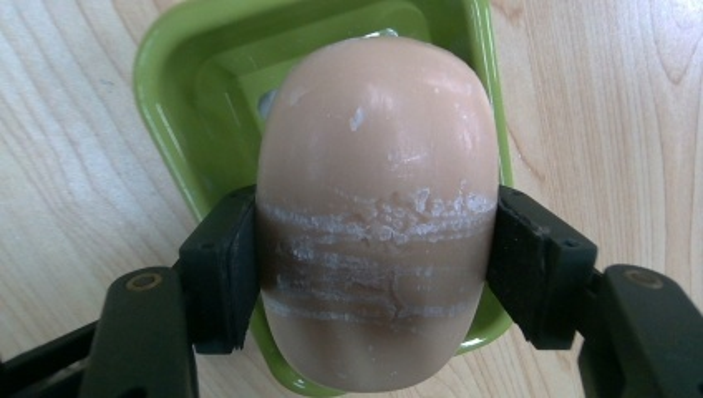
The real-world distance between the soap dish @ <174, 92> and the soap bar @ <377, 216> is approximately 2.6 inches.
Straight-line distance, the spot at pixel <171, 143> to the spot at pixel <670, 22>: 7.0 inches.
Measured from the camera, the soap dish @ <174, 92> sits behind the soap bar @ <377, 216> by 0.9 inches.
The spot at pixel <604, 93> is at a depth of 5.5 inches.
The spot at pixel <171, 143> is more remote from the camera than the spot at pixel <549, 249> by 0.8 inches.
